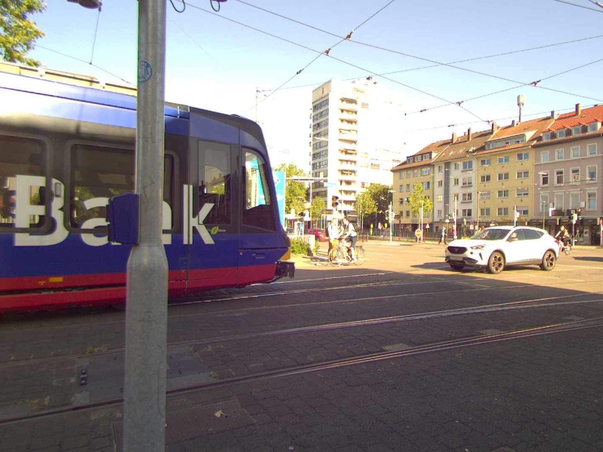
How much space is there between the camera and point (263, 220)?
778 cm

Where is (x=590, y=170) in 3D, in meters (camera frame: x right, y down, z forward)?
(39.55, -7.27, 54.23)

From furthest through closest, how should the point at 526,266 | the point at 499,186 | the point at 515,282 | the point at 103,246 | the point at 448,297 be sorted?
1. the point at 499,186
2. the point at 526,266
3. the point at 515,282
4. the point at 448,297
5. the point at 103,246

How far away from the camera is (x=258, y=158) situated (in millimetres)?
7662

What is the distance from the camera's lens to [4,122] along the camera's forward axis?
5.66m

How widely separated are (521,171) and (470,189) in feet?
32.9

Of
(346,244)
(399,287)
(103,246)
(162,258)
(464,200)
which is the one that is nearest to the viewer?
(103,246)

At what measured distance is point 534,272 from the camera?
40.0 feet

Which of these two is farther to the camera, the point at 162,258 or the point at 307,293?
the point at 307,293

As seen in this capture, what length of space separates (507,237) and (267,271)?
9.20 meters

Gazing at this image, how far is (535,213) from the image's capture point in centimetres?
6063

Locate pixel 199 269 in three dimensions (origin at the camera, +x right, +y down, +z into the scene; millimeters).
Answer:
(-1690, 699, 7006)

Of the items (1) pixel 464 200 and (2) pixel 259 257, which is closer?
(2) pixel 259 257

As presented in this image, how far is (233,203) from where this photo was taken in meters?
7.30

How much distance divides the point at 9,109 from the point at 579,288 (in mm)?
11193

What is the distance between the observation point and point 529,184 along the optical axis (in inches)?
2426

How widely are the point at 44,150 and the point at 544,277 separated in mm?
12128

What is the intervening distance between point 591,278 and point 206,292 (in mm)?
10197

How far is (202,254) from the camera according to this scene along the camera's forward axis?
701 centimetres

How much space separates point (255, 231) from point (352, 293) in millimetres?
2266

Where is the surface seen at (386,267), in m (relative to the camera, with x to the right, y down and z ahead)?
(2.80, 1.32, 13.49)

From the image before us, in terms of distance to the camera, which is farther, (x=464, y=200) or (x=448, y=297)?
(x=464, y=200)

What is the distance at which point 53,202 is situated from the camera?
591 centimetres
